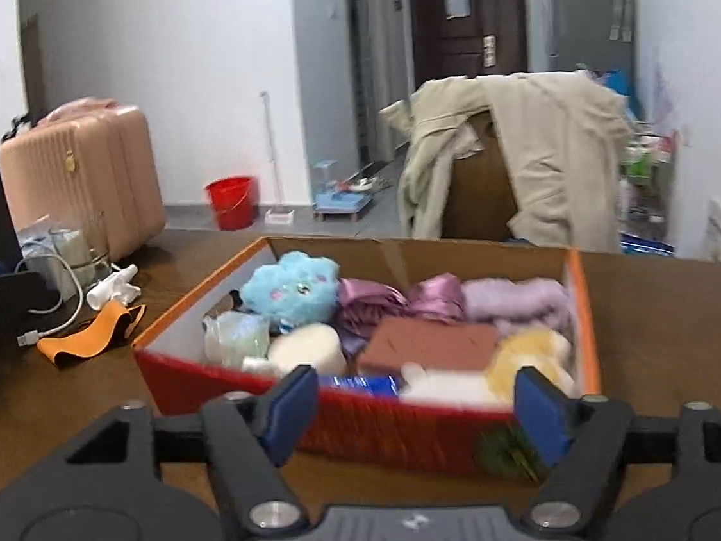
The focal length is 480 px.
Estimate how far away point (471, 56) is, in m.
4.338
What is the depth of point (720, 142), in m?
1.164
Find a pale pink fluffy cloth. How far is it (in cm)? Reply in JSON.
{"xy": [538, 302], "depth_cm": 40.3}
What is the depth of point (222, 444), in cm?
7.3
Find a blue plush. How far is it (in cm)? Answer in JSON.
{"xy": [293, 293], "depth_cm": 40.1}
